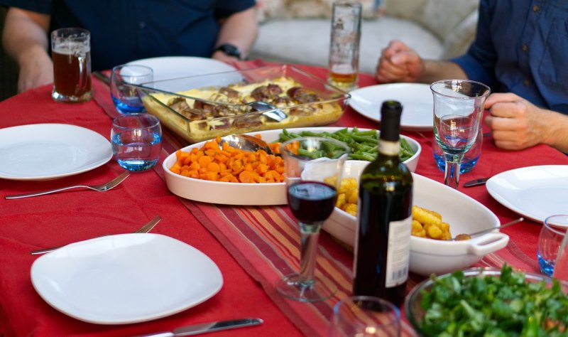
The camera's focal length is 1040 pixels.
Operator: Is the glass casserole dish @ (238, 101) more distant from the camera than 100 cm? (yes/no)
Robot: Yes
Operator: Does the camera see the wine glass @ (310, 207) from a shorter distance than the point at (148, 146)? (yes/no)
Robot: Yes
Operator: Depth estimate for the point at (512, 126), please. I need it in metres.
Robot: About 1.932 m
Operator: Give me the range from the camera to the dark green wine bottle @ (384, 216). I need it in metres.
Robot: About 1.331 m
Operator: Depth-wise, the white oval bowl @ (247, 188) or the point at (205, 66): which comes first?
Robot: The white oval bowl @ (247, 188)
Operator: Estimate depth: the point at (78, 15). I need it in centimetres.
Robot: About 280.3 cm
